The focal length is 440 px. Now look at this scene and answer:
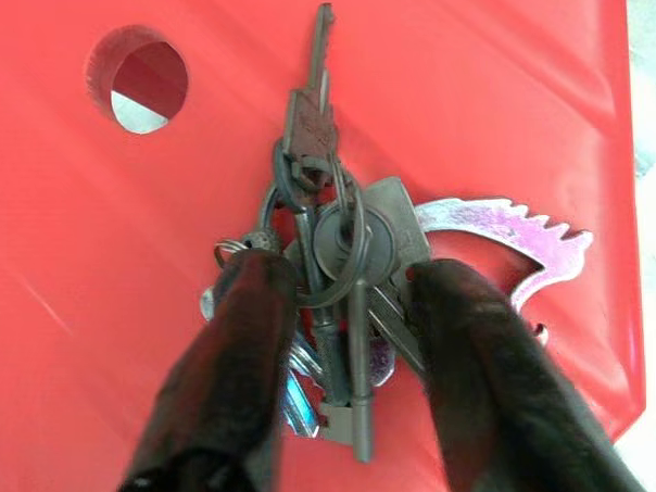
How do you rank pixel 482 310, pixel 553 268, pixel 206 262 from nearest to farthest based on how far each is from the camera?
pixel 482 310, pixel 553 268, pixel 206 262

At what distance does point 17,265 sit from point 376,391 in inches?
4.61

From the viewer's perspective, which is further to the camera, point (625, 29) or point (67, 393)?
point (67, 393)

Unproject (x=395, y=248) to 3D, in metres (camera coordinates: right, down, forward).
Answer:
(0.017, 0.000, 0.107)

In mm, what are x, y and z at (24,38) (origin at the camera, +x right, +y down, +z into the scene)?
(-98, -67, 140)

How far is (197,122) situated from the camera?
127 mm

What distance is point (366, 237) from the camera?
10.3 cm

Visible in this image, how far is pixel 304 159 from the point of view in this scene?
0.111 metres

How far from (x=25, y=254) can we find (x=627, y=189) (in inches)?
6.83

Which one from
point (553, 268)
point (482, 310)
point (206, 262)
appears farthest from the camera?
point (206, 262)

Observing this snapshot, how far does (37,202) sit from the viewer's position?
0.451ft

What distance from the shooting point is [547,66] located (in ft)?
0.367

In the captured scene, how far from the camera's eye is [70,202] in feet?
0.444

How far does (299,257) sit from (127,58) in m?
0.088

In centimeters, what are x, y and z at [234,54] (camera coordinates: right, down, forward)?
(-2.7, -5.5, 12.5)

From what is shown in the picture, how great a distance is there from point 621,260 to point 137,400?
0.138 m

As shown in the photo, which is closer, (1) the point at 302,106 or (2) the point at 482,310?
(2) the point at 482,310

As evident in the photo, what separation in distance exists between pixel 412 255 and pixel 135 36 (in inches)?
4.34

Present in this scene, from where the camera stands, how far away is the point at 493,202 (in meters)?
0.102

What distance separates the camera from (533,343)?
0.065 m

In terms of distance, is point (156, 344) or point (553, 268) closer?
point (553, 268)

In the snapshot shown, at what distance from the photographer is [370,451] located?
0.101m

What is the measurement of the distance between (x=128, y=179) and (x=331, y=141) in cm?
6.3
